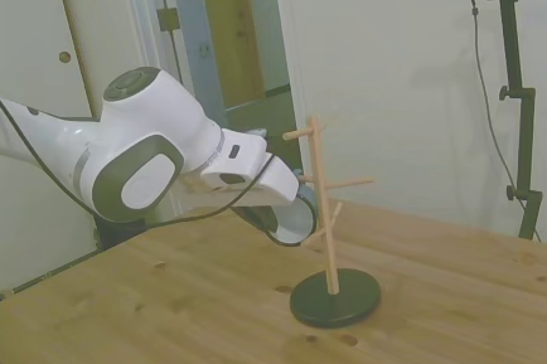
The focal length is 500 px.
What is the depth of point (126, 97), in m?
0.555
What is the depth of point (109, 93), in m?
0.569
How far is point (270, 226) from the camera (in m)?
0.781
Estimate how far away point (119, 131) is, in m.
0.557
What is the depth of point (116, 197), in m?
0.545
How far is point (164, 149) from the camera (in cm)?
57.2
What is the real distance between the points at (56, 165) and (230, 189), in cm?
22.0
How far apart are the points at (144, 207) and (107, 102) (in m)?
0.126
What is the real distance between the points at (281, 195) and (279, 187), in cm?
1.7
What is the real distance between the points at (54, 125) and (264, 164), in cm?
25.9
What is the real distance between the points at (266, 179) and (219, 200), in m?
0.122
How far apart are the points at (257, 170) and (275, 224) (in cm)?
18.5
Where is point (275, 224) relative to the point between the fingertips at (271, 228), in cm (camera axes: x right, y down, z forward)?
0.7, -0.8, -1.0
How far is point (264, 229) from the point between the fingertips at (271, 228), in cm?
1.8
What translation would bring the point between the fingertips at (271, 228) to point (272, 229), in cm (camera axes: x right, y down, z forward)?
0.4, -0.2, -1.8
